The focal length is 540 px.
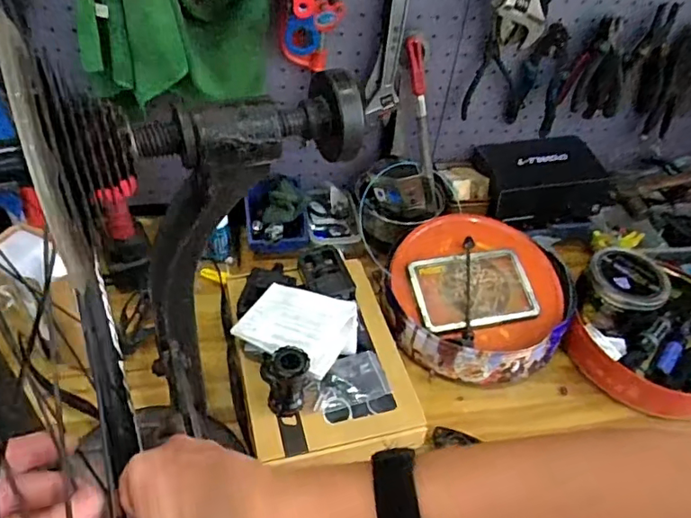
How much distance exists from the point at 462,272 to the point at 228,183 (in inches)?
23.16

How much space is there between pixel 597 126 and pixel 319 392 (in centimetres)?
72.7

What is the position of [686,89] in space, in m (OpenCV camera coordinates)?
(0.614, -0.305, 0.978)

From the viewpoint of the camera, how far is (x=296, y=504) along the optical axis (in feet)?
0.893

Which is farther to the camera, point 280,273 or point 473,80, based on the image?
point 473,80

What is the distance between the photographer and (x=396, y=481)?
0.881ft

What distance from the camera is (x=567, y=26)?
881 mm

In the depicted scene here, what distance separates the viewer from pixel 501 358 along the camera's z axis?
2.554 ft

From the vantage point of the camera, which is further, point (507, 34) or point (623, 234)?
point (623, 234)

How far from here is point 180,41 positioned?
735 mm

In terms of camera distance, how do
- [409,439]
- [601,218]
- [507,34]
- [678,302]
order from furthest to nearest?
1. [601,218]
2. [678,302]
3. [507,34]
4. [409,439]

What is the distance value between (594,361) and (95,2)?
0.858 metres

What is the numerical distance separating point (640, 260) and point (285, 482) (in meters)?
0.796

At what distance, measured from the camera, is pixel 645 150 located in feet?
3.408

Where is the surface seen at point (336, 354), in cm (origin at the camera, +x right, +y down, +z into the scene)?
(-1.3, 12.8, 72.5)

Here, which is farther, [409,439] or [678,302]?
[678,302]

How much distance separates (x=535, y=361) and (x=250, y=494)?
0.623 m

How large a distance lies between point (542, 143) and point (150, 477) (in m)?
0.899

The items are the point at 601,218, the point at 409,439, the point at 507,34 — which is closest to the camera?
the point at 409,439

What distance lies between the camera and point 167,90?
0.774m

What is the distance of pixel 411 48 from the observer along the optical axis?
83.1 centimetres

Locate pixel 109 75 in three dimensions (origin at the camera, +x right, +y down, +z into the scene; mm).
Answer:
(-328, -255, 756)

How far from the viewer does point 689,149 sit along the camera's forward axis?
1.039 m
